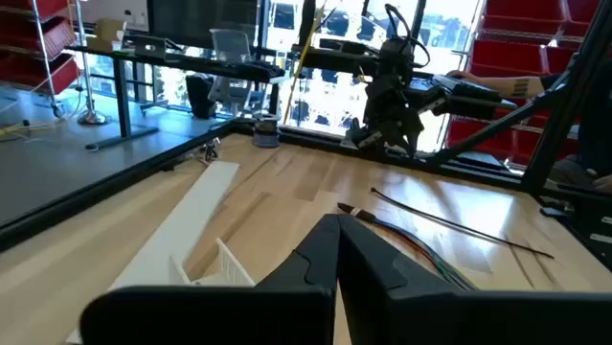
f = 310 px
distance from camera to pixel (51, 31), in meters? I'd say 3.09 meters.
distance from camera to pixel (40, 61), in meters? I'd say 3.12 meters.
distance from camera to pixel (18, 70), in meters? I'd say 3.14 meters.
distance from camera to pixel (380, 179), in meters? I'd say 0.65 meters.
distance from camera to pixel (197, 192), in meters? I'd say 0.48 meters.
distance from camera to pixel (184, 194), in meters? I'd say 0.48 meters.
